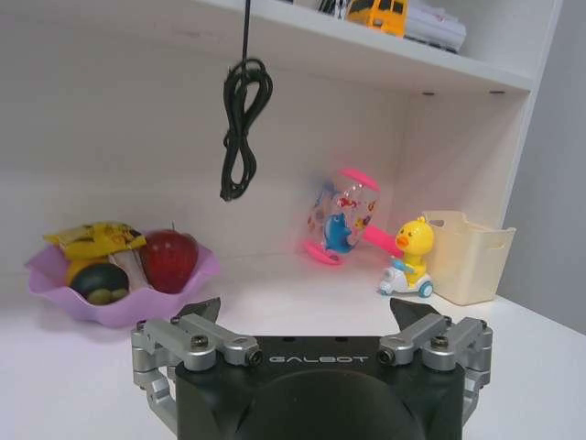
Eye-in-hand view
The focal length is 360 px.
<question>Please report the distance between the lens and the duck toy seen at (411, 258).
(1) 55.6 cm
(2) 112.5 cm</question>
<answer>(1)</answer>
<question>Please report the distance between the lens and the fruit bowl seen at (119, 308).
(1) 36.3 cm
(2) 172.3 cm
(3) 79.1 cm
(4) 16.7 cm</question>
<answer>(1)</answer>
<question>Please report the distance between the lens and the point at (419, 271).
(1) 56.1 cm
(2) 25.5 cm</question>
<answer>(1)</answer>
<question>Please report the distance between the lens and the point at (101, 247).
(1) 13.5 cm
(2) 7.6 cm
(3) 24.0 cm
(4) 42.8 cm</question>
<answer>(4)</answer>
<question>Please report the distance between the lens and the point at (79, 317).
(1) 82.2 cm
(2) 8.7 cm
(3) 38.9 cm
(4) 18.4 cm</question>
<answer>(3)</answer>
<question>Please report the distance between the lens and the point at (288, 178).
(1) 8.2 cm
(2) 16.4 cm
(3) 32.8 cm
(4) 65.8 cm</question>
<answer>(4)</answer>
